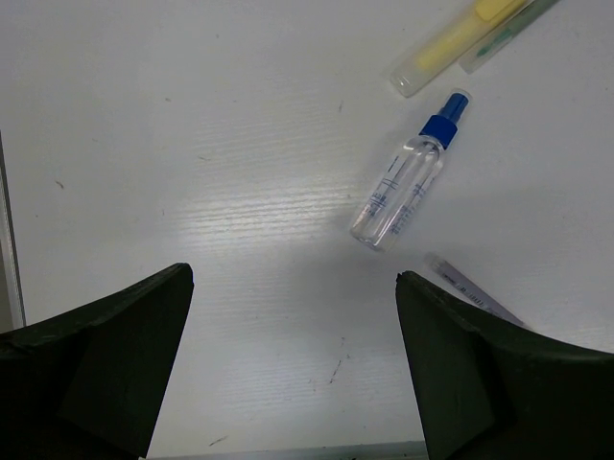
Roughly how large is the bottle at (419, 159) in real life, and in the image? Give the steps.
True span ≈ 13.1 cm
Opposite edges: (366, 244), (463, 91)
Span in pixels = √((463 - 366)² + (244 - 91)²) = 181 px
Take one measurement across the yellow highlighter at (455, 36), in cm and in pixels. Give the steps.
True span ≈ 2.3 cm
Opposite edges: (447, 26), (466, 50)
Span in pixels = √((466 - 447)² + (50 - 26)²) = 31 px
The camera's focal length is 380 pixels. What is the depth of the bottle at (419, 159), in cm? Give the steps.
Distance from the camera = focal length · true span / span in pixels = 380 · 13.1 / 181 = 27.5 cm
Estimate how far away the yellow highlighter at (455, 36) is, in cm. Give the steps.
Distance from the camera = focal length · true span / span in pixels = 380 · 2.3 / 31 = 28.2 cm
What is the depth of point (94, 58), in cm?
30.8
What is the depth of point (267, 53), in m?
0.297
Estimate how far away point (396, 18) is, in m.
0.289
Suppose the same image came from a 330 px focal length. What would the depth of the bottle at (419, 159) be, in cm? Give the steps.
Distance from the camera = focal length · true span / span in pixels = 330 · 13.1 / 181 = 23.9 cm
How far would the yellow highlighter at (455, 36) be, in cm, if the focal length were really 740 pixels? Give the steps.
Distance from the camera = focal length · true span / span in pixels = 740 · 2.3 / 31 = 54.9 cm
